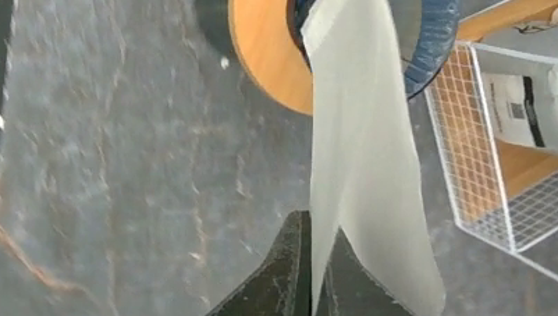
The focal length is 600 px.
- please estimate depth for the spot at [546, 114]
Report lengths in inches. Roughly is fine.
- 18 in
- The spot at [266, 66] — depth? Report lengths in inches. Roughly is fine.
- 13 in
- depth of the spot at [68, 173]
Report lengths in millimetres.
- 447 mm
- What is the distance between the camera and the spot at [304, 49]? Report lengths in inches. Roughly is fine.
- 13 in
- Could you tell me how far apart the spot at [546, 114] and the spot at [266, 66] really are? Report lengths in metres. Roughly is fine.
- 0.26 m
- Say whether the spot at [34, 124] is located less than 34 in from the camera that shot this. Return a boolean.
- True
